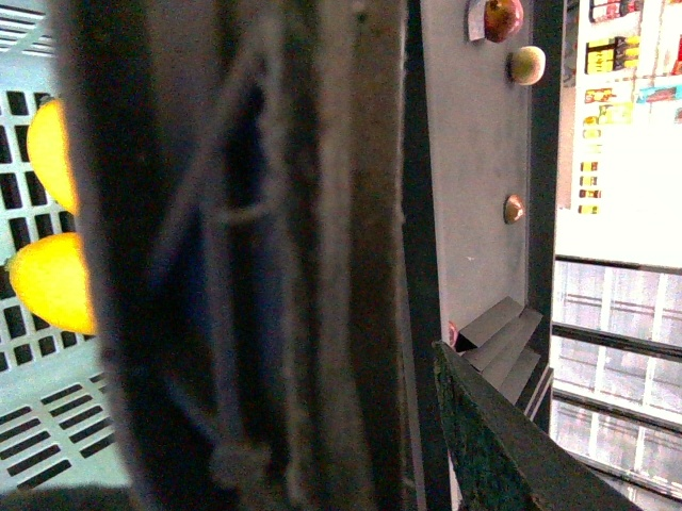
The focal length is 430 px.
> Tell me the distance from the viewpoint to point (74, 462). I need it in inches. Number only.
9.3
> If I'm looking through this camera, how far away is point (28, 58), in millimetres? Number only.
254
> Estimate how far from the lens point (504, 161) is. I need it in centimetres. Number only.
99.0
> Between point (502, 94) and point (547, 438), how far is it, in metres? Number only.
0.999
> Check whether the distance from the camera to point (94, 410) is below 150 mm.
No
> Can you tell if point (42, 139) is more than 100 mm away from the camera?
Yes
